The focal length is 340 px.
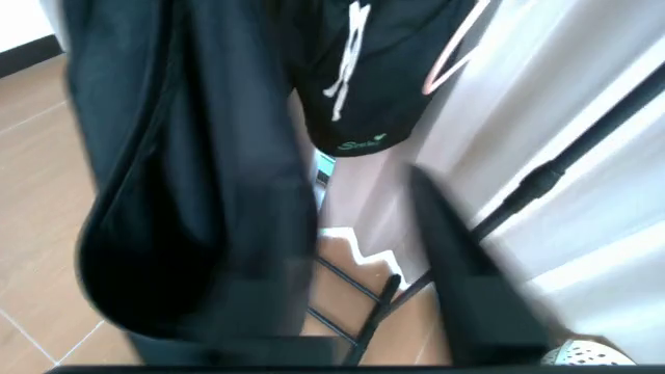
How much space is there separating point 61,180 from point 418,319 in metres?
1.318

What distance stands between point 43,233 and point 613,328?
1619 millimetres

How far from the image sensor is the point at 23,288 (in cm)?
94.8

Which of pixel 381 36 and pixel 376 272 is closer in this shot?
pixel 381 36

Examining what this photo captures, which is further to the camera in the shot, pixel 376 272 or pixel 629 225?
pixel 376 272

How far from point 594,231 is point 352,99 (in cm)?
55.7

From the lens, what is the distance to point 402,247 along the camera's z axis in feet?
3.772

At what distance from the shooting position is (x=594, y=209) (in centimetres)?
66.7

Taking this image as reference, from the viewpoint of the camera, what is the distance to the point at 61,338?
2.962ft

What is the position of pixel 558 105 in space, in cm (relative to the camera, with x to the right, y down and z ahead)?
(38.7, -13.7, 57.1)

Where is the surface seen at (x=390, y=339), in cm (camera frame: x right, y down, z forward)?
(19.2, 49.7, 109.0)

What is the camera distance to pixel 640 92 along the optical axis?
32.6 cm

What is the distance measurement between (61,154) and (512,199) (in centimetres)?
144.7

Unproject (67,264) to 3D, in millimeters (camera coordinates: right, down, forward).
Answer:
(-800, 239, 1014)

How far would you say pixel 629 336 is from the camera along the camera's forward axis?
32.06 inches

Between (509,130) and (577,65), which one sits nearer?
(577,65)

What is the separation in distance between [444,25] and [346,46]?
20.7cm

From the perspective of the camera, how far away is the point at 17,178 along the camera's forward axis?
1.128 m

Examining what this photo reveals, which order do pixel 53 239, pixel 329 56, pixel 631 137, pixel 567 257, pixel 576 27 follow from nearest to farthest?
pixel 329 56 < pixel 576 27 < pixel 631 137 < pixel 567 257 < pixel 53 239

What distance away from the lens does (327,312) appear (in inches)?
43.27

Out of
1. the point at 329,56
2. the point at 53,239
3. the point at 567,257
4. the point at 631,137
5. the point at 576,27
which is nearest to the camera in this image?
the point at 329,56

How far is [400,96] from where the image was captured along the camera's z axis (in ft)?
1.956

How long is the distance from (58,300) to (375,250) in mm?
969
